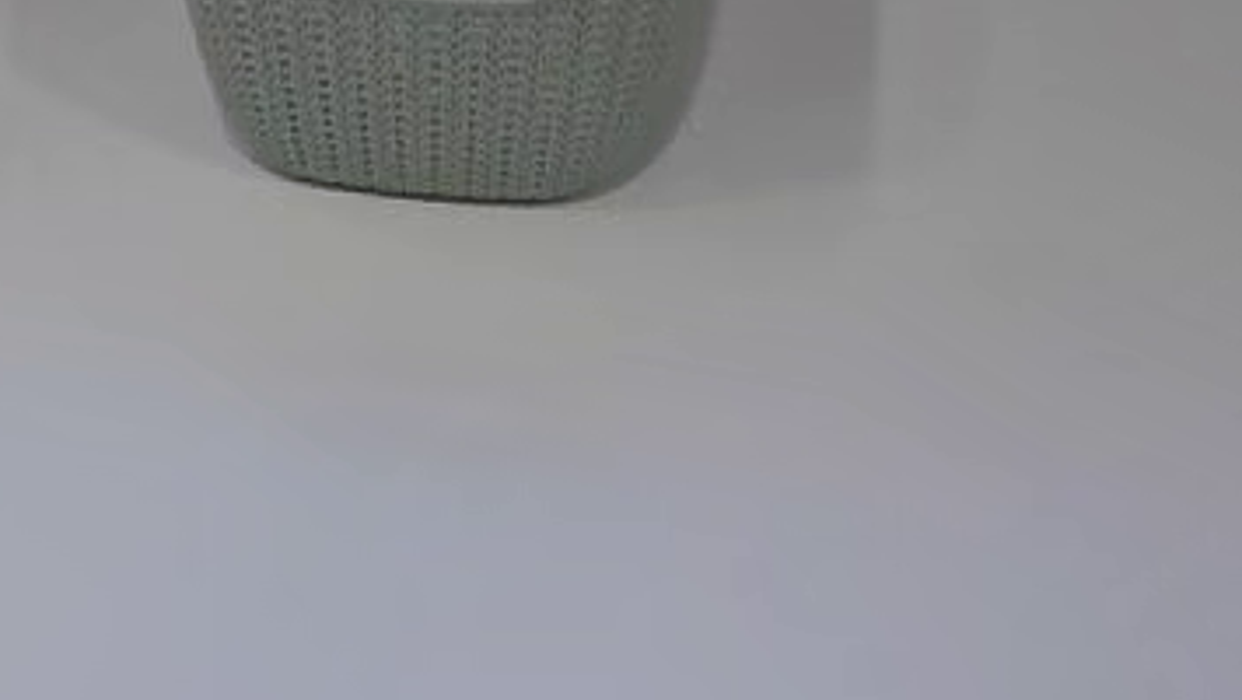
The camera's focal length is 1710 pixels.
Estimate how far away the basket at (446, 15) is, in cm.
48.3
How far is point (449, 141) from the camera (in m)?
0.50
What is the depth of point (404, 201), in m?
0.52
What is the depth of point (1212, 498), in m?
0.45
